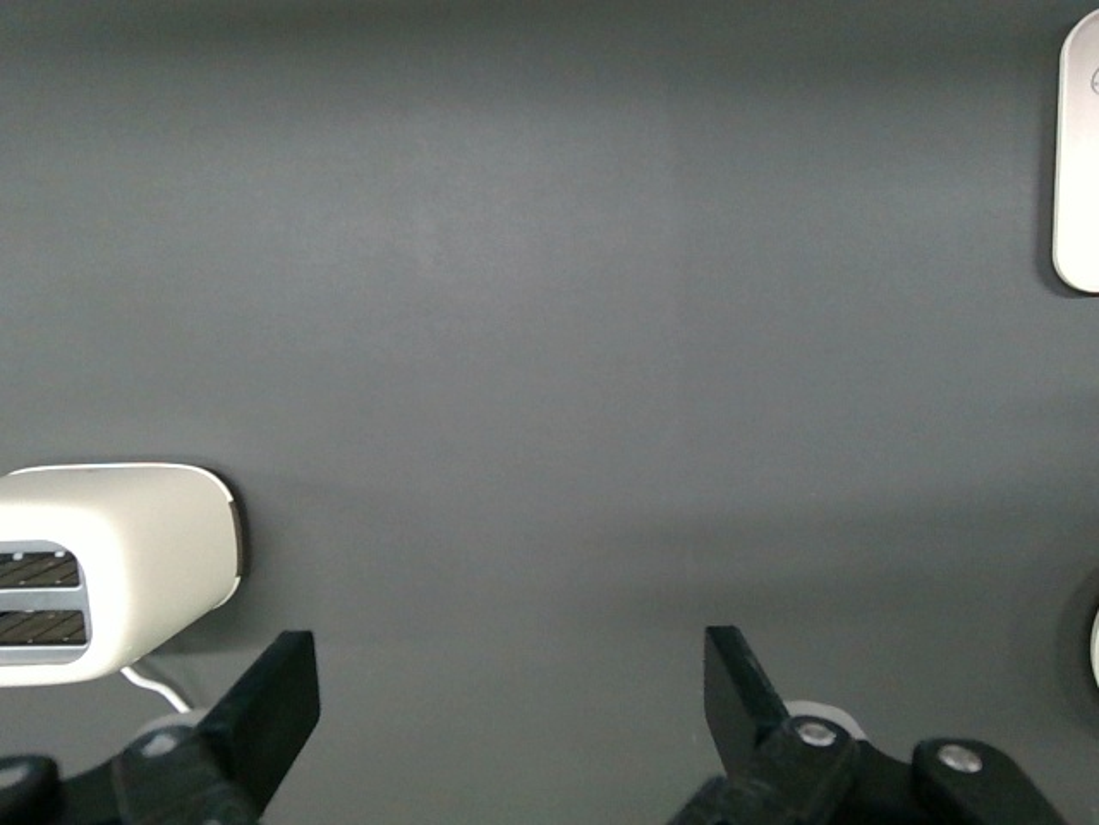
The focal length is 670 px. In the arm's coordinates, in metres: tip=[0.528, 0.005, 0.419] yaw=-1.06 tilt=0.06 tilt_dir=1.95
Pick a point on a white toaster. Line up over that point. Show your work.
White toaster: pixel (114, 566)
Spot straight below the gripper: (571, 451)
Gap right in the image ≈ -0.305 m
Gap up in the image ≈ -0.054 m
Image right, in the arm's axes = (cos(yaw), sin(yaw)) = (cos(-1.06), sin(-1.06)) = (0.489, -0.872)
Image up, in the arm's axes = (-sin(yaw), cos(yaw)) = (0.872, 0.489)
Move = gap right × image right + gap up × image up = -0.305 × (0.489, -0.872) + (-0.054) × (0.872, 0.489) = (-0.196, 0.240) m
Target = tip + move = (0.528, 0.005) + (-0.196, 0.240) = (0.332, 0.245) m
Distance to move = √((-0.196)² + 0.240²) = 0.310 m
Already lined up (within 0.02 m)? 0.310 ≥ 0.02, so no
